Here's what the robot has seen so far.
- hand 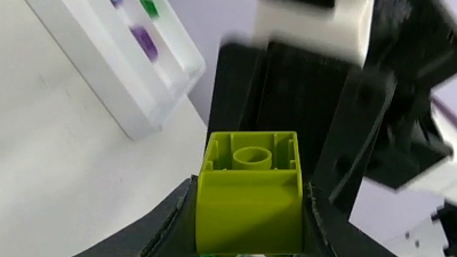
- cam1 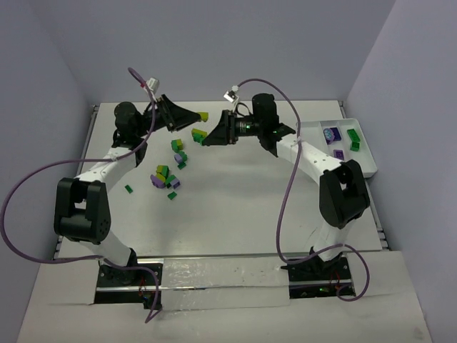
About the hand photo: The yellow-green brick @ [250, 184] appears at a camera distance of 134 millimetres.
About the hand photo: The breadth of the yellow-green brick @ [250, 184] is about 30 millimetres.
